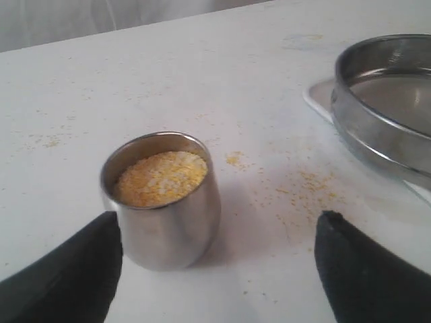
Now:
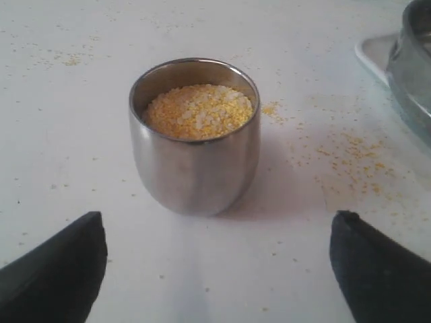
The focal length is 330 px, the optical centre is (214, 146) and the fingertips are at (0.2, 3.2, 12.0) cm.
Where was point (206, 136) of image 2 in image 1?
[169, 200]
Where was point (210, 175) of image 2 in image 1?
[177, 233]
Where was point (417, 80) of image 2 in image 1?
[352, 118]
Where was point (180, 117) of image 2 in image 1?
[146, 186]
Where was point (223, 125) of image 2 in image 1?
[183, 187]
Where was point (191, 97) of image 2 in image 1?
[155, 165]
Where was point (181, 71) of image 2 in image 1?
[145, 145]
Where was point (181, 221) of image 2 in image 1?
[160, 279]
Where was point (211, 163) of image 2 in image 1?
[176, 222]
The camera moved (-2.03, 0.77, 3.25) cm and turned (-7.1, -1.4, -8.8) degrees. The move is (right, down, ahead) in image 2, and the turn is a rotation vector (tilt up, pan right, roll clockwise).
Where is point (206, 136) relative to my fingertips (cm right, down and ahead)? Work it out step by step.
In image 1: (169, 200)
Lens distortion: small
With the camera's turn undone = (169, 200) rotated by (7.1, 1.4, 8.8) degrees = (173, 152)
Shift in x = 173 − 206 = -33 px
Pixels from centre = 173 − 214 = -41 px
Depth = (focal length × move right − pixels from centre × move ahead) ÷ shift = (330 × (-2.03) − (-41) × 3.25) ÷ (-33) = (-669.9 − (-133.25)) ÷ (-33) = -536.65 ÷ (-33) = 16.3 cm
Right of the camera = (x − centre x) × depth ÷ focal length = (206 − 214) × 16.3 ÷ 330 = -0.4 cm
Down from the camera = (y − centre y) × depth ÷ focal length = (136 − 146) × 16.3 ÷ 330 = -0.5 cm
From the fingertips = (right, down, depth) − fingertips = (-0.4, -0.5, 16.3) − (0.2, 3.2, 12.0) = (-0.6, -3.7, 4.3) cm
Between the fingers? no
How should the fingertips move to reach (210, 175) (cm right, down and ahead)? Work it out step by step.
In image 1: (177, 233)
Lens distortion: small
With the camera's turn undone = (177, 233) rotated by (7.1, 1.4, 8.8) degrees = (176, 185)
Shift in x = 176 − 210 = -34 px
Pixels from centre = 176 − 214 = -38 px
Depth = (focal length × move right − pixels from centre × move ahead) ÷ shift = (330 × (-2.03) − (-38) × 3.25) ÷ (-34) = (-669.9 − (-123.5)) ÷ (-34) = -546.4 ÷ (-34) = 16.1 cm
Right of the camera = (x − centre x) × depth ÷ focal length = (210 − 214) × 16.1 ÷ 330 = -0.2 cm
Down from the camera = (y − centre y) × depth ÷ focal length = (175 − 146) × 16.1 ÷ 330 = 1.4 cm
From the fingertips = (right, down, depth) − fingertips = (-0.2, 1.4, 16.1) − (0.2, 3.2, 12.0) = (-0.4, -1.8, 4.1) cm
Between the fingers? no
